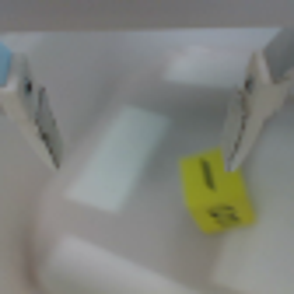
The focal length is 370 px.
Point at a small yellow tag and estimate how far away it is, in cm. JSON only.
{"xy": [211, 190], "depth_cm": 22.2}
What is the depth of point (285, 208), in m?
0.24
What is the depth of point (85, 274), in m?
0.25
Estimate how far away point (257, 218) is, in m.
0.24
